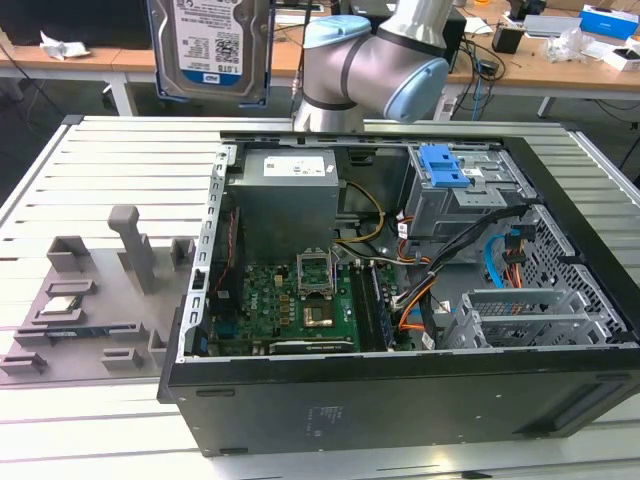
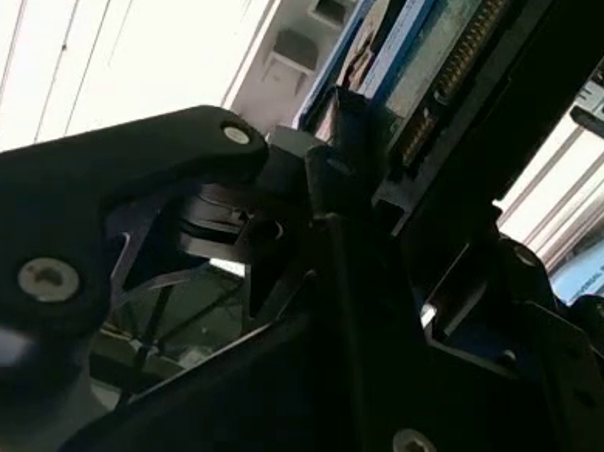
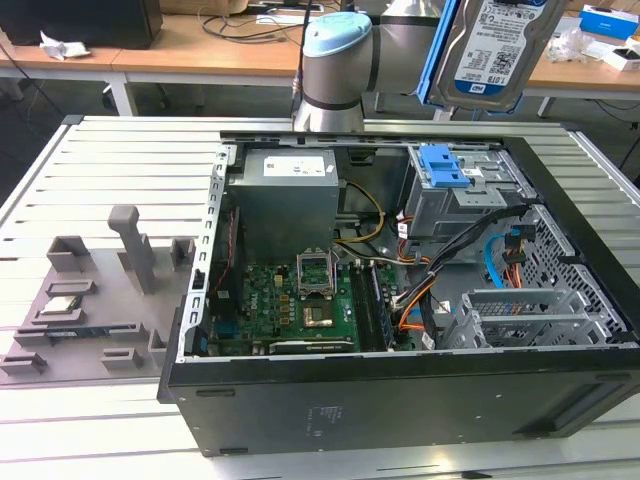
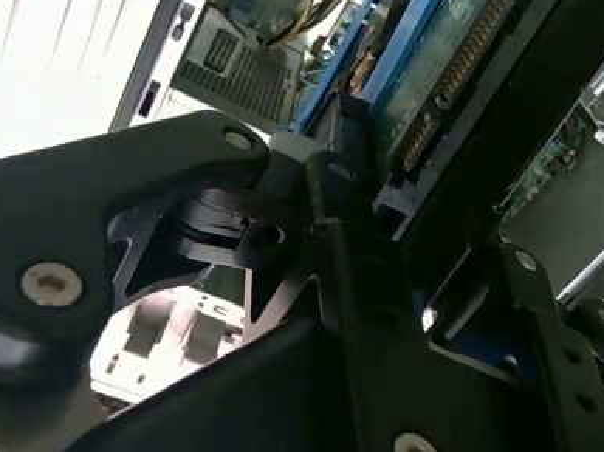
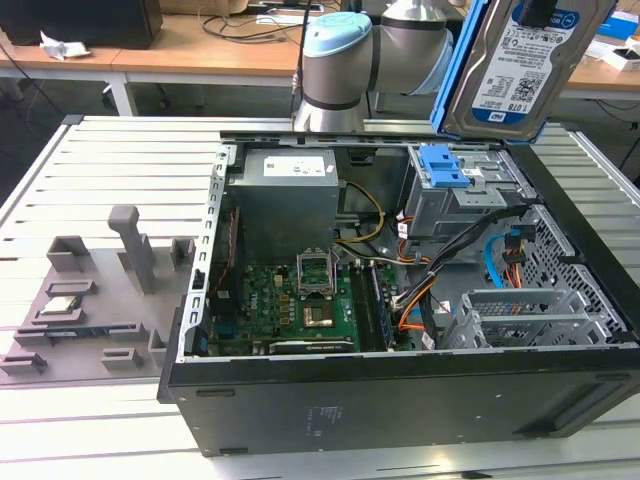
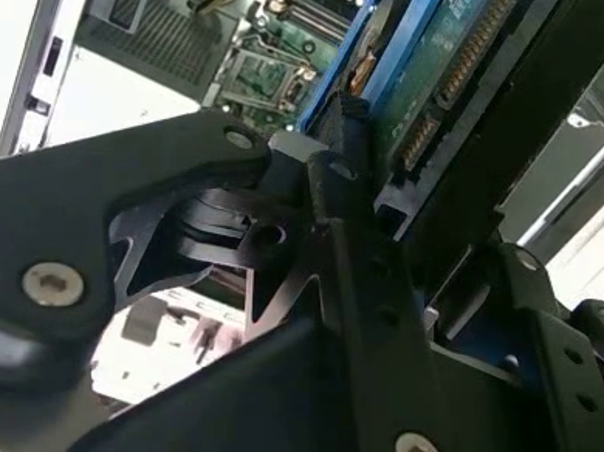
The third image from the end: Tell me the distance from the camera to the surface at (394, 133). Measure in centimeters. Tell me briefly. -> The surface at (394, 133) sits about 12.8 cm away.
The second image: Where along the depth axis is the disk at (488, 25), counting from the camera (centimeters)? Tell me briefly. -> 10.6 cm.
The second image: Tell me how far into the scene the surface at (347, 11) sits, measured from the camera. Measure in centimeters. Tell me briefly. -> Close to 47.2 cm.
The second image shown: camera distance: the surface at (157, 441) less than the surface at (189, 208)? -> Yes.
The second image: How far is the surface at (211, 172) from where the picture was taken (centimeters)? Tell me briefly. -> Looks like 10.3 cm.
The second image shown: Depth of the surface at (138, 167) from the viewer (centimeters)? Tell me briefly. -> I'd say 9.4 cm.
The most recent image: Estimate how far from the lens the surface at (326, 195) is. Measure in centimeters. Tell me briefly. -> Close to 10.9 cm.
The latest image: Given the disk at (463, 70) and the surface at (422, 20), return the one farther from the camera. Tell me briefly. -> The more distant is the surface at (422, 20).
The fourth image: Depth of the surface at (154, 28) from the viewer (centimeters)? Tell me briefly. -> Close to 34.4 cm.
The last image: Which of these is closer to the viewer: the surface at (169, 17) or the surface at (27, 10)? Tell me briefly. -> Going with the surface at (27, 10).
